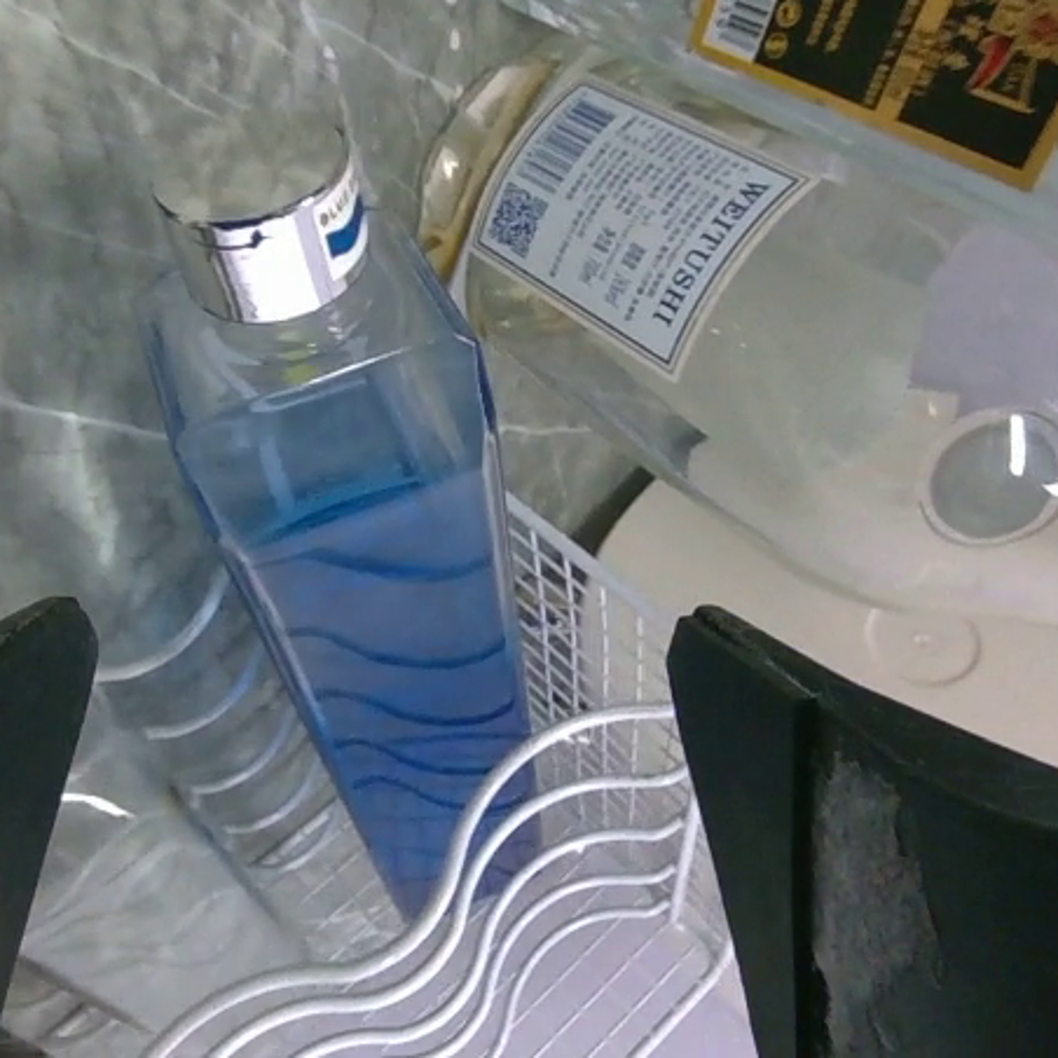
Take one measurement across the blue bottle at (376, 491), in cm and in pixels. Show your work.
Physical size ≈ 5.7 cm
Edges: (227, 561), (494, 436)
Apparent size = √((494 - 227)² + (561 - 436)²) = 295 px
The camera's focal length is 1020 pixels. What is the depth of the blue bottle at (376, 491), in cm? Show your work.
Distance = focal length · physical size / apparent size = 1020 · 5.7 / 295 = 19.7 cm
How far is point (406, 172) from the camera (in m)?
0.257
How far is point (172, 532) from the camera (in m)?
0.276
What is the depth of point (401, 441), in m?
0.192
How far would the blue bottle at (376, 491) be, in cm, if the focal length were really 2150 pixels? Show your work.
Distance = focal length · physical size / apparent size = 2150 · 5.7 / 295 = 41.5 cm
